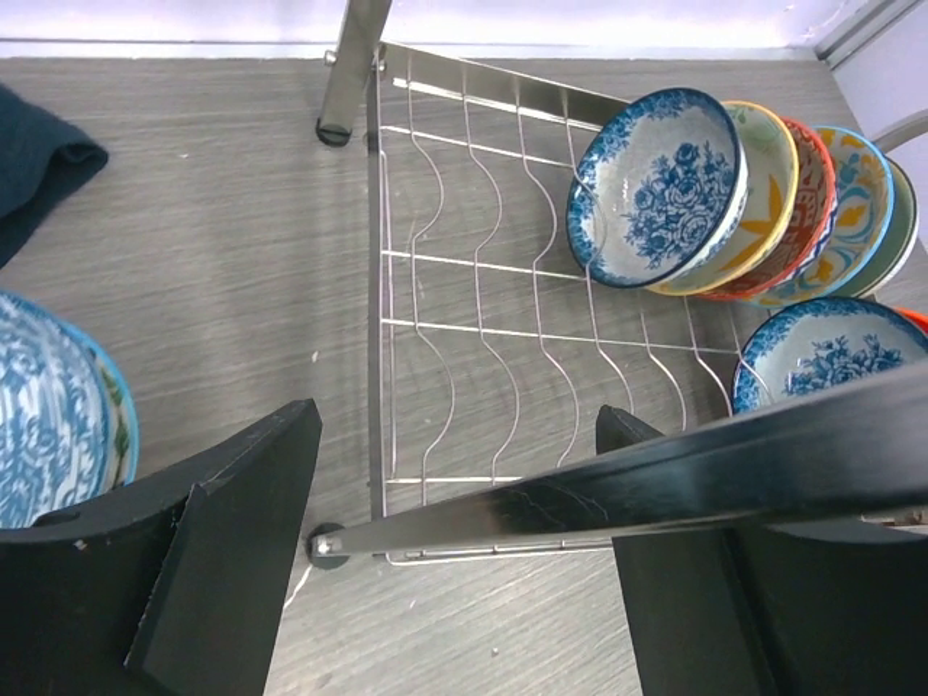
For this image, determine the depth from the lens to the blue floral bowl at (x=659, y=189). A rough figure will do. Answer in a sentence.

It's 36 cm away.

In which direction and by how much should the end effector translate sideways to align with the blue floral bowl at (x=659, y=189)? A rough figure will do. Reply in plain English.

Roughly 12 cm to the right for the blue floral bowl at (x=659, y=189).

